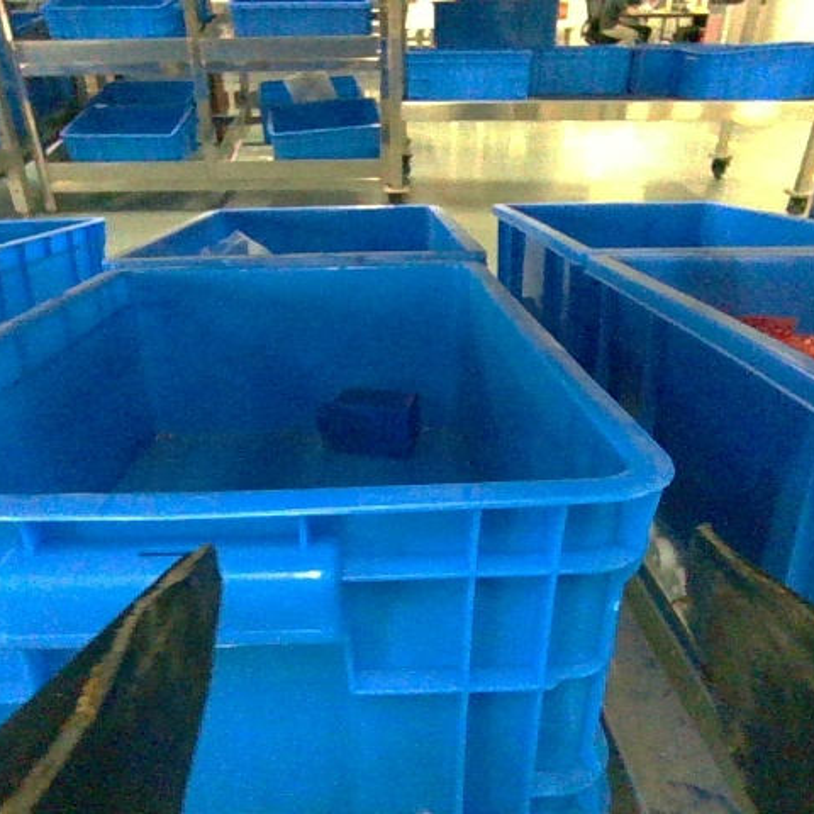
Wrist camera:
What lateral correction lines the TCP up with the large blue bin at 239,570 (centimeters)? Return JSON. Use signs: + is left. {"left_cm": 5.3}
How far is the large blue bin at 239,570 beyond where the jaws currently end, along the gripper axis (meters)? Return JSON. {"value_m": 0.078}
